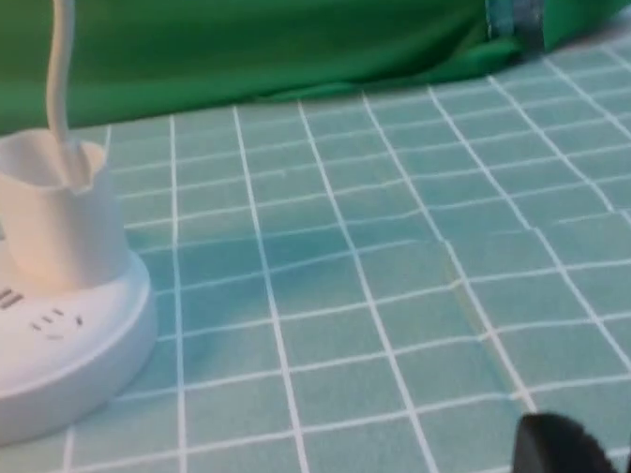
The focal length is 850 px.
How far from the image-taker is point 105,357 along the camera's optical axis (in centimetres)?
36.5

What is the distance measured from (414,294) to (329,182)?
0.128m

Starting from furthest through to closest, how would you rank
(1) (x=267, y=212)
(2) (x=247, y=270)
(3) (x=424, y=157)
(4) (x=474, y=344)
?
1. (3) (x=424, y=157)
2. (1) (x=267, y=212)
3. (2) (x=247, y=270)
4. (4) (x=474, y=344)

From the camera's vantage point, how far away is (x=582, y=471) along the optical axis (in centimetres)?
9.5

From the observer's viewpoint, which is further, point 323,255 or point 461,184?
point 461,184

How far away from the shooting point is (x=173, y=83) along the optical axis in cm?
64.1

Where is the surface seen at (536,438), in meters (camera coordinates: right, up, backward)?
(0.026, -0.024, -0.101)

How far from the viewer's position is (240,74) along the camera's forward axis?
0.641 m

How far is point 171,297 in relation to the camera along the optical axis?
438 mm

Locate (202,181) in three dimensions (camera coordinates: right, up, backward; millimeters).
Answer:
(-72, 35, -543)

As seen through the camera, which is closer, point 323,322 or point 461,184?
point 323,322

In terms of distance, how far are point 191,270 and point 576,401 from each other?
21.0 centimetres

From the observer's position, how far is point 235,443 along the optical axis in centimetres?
34.6

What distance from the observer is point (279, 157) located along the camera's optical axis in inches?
22.06

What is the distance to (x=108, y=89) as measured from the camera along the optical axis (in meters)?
0.638

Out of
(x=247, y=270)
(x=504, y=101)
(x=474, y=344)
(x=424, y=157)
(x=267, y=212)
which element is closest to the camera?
(x=474, y=344)

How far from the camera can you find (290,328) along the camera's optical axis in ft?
1.335

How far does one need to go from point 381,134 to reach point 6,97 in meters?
0.281

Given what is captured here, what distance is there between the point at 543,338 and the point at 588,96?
0.261 meters

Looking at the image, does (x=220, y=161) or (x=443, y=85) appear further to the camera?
(x=443, y=85)

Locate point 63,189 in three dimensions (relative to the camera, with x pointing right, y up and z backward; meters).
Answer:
(-0.110, 0.020, -0.369)

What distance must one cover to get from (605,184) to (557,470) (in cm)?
41.9

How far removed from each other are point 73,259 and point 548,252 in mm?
235
